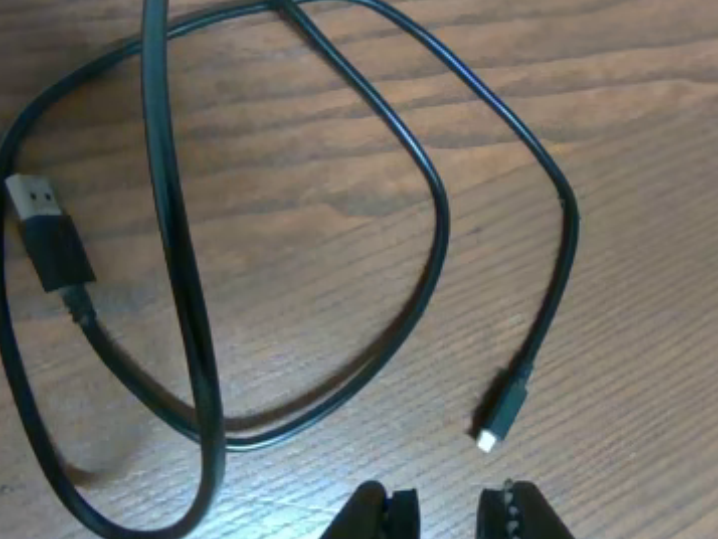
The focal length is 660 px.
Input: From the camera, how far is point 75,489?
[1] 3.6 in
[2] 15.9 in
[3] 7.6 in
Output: 3
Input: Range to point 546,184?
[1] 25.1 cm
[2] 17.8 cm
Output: 1
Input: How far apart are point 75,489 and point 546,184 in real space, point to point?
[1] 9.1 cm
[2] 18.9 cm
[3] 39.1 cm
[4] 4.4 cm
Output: 2
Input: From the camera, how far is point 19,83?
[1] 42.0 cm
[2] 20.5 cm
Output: 2
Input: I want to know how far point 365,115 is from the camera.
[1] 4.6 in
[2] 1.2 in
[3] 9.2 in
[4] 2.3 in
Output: 3
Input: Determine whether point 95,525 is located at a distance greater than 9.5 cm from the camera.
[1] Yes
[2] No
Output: 1
